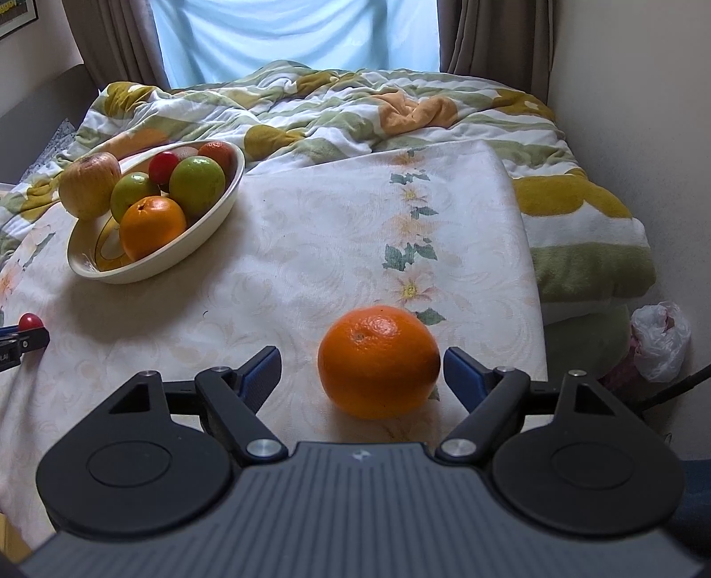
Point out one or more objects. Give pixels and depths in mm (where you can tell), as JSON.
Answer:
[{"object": "rumpled flowered blanket", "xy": [355, 102], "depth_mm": 728}, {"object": "white plastic bag", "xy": [660, 340]}, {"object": "loose orange", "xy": [378, 361], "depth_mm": 133}]

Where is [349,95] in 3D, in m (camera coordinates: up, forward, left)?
(0.505, 0.844, 0.029)

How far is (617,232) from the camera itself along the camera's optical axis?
0.338 metres

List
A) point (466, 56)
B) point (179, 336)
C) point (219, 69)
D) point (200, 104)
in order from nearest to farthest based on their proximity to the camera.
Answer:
point (179, 336), point (200, 104), point (466, 56), point (219, 69)

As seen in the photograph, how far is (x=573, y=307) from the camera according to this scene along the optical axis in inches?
14.24

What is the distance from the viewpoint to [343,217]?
257 millimetres

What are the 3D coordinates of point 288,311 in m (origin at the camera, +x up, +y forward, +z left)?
(-0.024, 0.203, 0.045)

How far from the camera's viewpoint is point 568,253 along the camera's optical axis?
360 mm

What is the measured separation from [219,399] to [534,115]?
0.966 meters

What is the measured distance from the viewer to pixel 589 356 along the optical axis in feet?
1.406

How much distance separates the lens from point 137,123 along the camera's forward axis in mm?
769

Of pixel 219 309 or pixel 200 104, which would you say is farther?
pixel 200 104

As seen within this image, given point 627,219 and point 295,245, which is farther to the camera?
point 627,219

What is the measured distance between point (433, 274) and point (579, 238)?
0.278m

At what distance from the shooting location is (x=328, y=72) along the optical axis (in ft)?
3.334

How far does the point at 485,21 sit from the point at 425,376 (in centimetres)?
128.6

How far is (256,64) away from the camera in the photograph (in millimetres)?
1243

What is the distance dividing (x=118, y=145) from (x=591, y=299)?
3.827 feet
